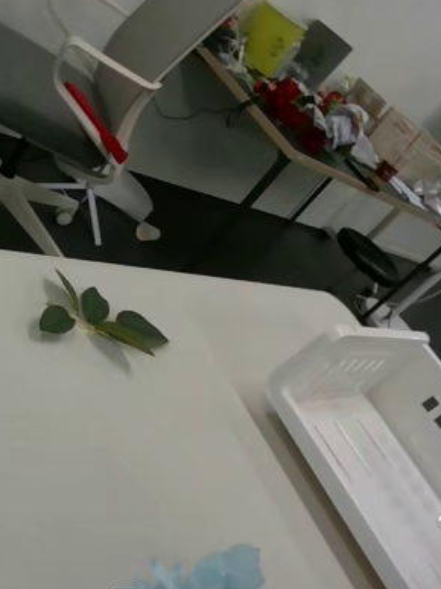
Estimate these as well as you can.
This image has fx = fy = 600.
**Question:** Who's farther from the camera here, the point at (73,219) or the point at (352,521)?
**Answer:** The point at (73,219) sits farther back.

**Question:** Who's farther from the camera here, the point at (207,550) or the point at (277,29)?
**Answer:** The point at (277,29) sits farther back.

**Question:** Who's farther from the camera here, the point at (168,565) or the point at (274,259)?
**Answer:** The point at (274,259) sits farther back.

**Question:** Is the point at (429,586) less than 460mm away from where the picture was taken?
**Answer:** no

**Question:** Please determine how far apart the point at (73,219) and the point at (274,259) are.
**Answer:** Roughly 1317mm.

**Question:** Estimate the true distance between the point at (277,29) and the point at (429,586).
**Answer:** About 2115mm.

